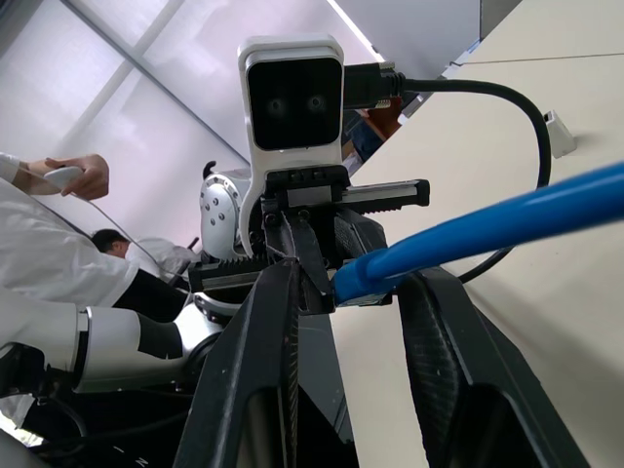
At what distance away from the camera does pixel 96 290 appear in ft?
3.10

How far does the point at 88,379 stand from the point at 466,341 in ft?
0.96

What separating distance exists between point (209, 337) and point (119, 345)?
6.8 centimetres

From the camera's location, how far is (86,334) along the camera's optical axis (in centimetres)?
28.1

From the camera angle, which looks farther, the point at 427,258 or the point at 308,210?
the point at 308,210

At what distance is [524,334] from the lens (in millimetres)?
246

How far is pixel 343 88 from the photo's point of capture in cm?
17.0

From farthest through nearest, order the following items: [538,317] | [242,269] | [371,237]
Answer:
[538,317]
[242,269]
[371,237]

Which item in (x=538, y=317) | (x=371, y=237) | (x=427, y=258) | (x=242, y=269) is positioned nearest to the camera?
(x=427, y=258)

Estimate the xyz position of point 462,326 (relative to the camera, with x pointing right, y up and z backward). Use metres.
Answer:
(0.027, -0.016, -0.066)

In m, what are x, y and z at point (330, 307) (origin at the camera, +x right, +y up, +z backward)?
(0.006, -0.018, -0.097)

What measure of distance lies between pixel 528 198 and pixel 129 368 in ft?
1.03

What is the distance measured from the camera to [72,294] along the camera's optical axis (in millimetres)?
928

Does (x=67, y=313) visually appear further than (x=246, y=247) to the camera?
Yes

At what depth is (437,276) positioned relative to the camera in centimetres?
7.7

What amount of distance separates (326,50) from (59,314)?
0.862 ft

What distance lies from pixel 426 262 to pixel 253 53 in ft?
0.40

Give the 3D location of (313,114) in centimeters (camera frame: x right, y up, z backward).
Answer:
(0.2, 5.1, -16.4)

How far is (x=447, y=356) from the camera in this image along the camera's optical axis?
0.208ft

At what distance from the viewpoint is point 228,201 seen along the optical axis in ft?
0.89

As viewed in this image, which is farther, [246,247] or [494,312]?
[494,312]

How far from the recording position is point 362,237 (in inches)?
4.98
